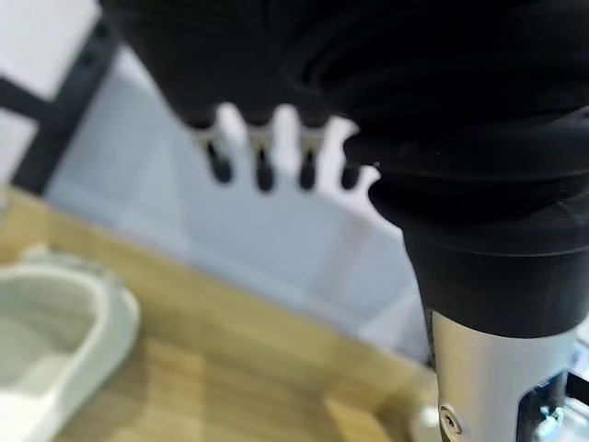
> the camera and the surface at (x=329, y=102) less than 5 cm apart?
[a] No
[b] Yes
[a]
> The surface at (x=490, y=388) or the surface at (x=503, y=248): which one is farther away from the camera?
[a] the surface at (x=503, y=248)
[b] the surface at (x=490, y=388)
[b]
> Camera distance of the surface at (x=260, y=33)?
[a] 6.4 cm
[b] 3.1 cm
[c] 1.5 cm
[a]
